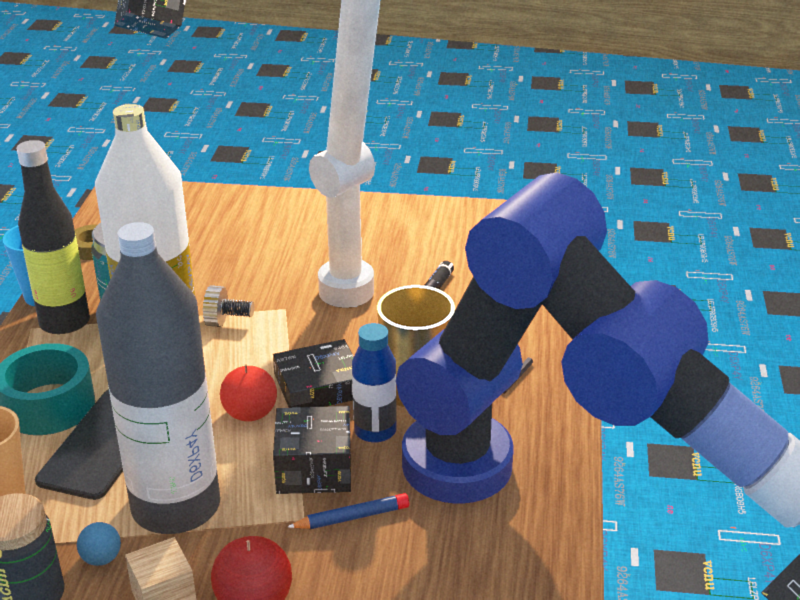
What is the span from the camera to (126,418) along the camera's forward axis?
110.5 cm

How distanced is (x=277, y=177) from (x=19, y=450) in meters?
2.186

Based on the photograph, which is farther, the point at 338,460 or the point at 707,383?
the point at 338,460

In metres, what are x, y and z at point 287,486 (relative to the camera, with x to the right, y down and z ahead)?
(-0.111, 0.184, 1.216)

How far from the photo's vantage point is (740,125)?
139.69 inches

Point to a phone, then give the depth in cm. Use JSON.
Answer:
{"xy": [86, 456], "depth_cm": 125.8}

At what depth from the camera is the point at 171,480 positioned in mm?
1140

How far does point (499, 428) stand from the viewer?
125.2 cm

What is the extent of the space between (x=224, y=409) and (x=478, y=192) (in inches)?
78.00

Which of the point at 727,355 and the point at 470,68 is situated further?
the point at 470,68

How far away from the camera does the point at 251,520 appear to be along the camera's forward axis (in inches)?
46.92

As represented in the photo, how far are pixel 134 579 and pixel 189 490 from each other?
0.104 metres

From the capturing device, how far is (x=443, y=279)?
4.992ft

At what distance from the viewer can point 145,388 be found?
3.535 feet

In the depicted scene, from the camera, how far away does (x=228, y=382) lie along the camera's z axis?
1290mm

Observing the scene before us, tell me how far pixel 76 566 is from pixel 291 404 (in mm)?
286

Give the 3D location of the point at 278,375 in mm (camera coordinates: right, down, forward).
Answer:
(-134, 83, 1356)

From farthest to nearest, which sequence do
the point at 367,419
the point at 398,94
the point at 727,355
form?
the point at 398,94
the point at 727,355
the point at 367,419
